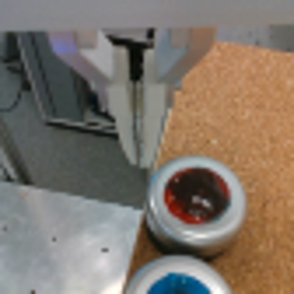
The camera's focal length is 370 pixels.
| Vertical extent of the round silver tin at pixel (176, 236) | 39 mm |
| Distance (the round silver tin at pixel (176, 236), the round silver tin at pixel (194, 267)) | 24 mm |
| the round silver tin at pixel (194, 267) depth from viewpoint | 214 mm |
